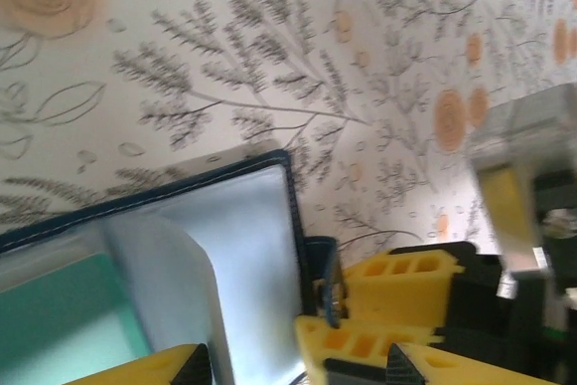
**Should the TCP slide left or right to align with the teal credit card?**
left

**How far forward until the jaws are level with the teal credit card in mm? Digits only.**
12

